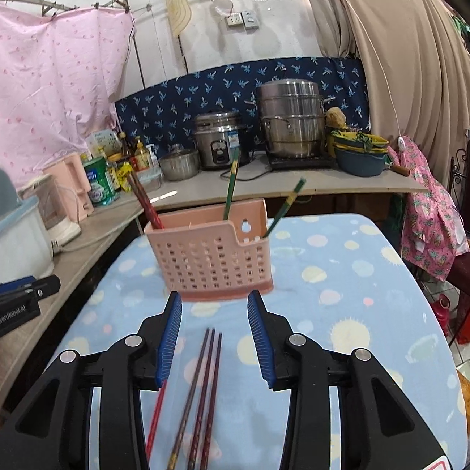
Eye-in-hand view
Sweeping the maroon chopstick seen at (216, 376) closer to the green chopstick seen at (294, 193): fingers go on which side of the maroon chopstick seen at (216, 376), right or left, in the camera view?

Left.

Moving the center of a region of interest from the maroon chopstick seen at (216, 376) over to the green chopstick seen at (294, 193), is the horizontal move to the left or right?

Right.

